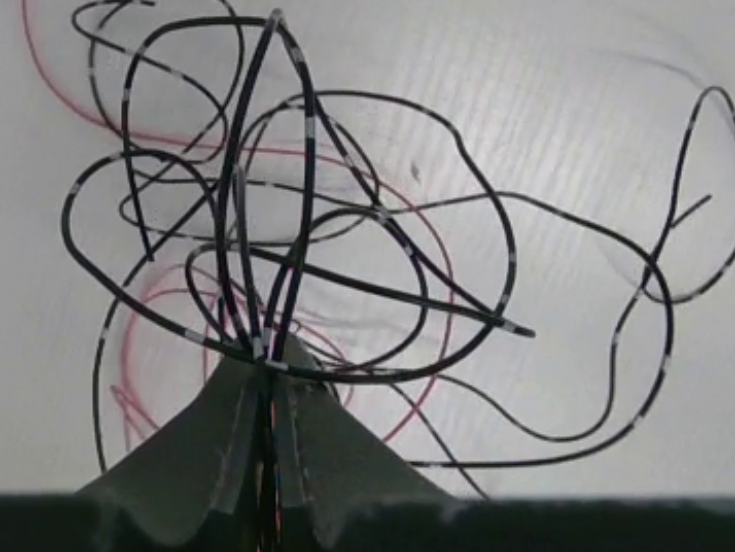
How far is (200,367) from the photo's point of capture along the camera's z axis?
0.287 meters

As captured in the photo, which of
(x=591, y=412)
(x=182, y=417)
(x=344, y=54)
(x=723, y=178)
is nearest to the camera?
(x=182, y=417)

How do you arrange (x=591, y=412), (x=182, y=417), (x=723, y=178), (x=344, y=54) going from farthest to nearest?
(x=591, y=412), (x=723, y=178), (x=344, y=54), (x=182, y=417)

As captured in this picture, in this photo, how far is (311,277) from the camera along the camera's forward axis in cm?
28.0

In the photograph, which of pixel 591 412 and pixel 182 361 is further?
pixel 591 412

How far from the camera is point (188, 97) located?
257 millimetres

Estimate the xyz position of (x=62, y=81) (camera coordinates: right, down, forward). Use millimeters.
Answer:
(-99, -63, 251)

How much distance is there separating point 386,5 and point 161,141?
0.084 m

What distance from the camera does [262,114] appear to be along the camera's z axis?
0.854ft

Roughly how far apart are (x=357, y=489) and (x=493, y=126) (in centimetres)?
20.7

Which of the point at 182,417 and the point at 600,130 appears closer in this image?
the point at 182,417

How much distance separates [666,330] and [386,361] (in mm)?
100

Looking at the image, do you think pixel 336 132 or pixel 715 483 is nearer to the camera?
pixel 336 132

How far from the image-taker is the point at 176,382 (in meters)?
0.288

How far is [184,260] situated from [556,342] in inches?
5.31

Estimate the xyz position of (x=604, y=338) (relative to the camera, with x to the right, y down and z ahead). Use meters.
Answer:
(0.083, 0.022, 0.298)

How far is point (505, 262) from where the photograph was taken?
0.284 meters

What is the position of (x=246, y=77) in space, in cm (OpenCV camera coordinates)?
(-3.9, -6.4, 25.5)

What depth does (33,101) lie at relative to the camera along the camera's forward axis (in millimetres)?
252

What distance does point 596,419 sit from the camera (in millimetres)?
308

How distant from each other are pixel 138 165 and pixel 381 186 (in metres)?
0.081

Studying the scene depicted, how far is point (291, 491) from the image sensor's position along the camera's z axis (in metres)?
0.079
